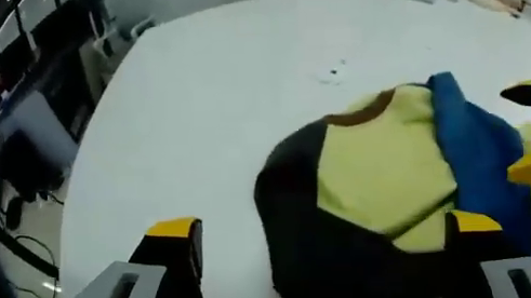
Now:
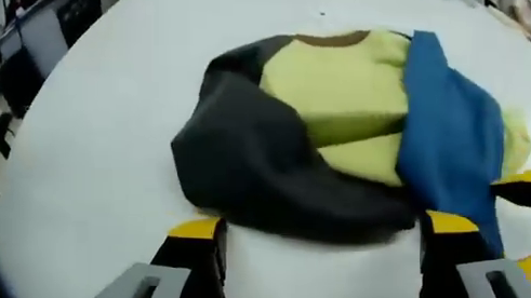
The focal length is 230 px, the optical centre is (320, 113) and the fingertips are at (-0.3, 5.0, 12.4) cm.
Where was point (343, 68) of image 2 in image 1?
[383, 146]
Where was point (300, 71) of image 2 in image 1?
[348, 167]
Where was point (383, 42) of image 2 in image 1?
[409, 101]
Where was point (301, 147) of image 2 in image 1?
[384, 251]
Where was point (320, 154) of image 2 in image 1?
[398, 247]
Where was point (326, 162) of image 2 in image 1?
[403, 251]
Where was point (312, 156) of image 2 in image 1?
[393, 251]
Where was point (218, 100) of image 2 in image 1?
[298, 233]
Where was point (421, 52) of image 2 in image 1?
[444, 100]
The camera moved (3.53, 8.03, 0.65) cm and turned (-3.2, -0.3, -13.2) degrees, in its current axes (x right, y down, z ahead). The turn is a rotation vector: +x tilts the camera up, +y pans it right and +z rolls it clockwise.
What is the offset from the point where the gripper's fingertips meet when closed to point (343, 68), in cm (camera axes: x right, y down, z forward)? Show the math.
Same point in image 1: (383, 146)
Lens distortion: small
Corrected for the turn = (383, 146) rotated by (3.2, 0.3, 13.2) degrees = (376, 147)
Shift in y = 147 − 68 = 79 px
Pixels from centre = 147 − 113 = 34 px
Depth = (focal length × move down − pixels from centre × move ahead) / shift = (230 × 8.03 − 34 × 0.65) / 79 = (1846.9 − 22.1) / 79 = 1824.8 / 79 = 23.1 cm
Right of the camera = (x − centre x) × depth / focal length = (343 − 320) × 23.1 / 230 = 2.3 cm
Down from the camera = (y − centre y) × depth / focal length = (68 − 113) × 23.1 / 230 = -4.5 cm
Offset = (right, down, depth) − fingertips = (2.3, -4.5, 23.1) − (-0.3, 5.0, 12.4) = (2.6, -9.5, 10.7) cm
Between the fingers? no
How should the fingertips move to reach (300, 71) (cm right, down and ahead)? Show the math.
Same point in image 1: (348, 167)
Lens distortion: small
Corrected for the turn = (348, 167) rotated by (3.2, 0.3, 13.2) degrees = (337, 159)
Shift in y = 159 − 71 = 88 px
Pixels from centre = 159 − 113 = 46 px
Depth = (focal length × move down − pixels from centre × move ahead) / shift = (230 × 8.03 − 46 × 0.65) / 88 = (1846.9 − 29.9) / 88 = 1817 / 88 = 20.6 cm
Right of the camera = (x − centre x) × depth / focal length = (300 − 320) × 20.6 / 230 = -1.8 cm
Down from the camera = (y − centre y) × depth / focal length = (71 − 113) × 20.6 / 230 = -3.8 cm
Offset = (right, down, depth) − fingertips = (-1.8, -3.8, 20.6) − (-0.3, 5.0, 12.4) = (-1.5, -8.8, 8.2) cm
Between the fingers? no
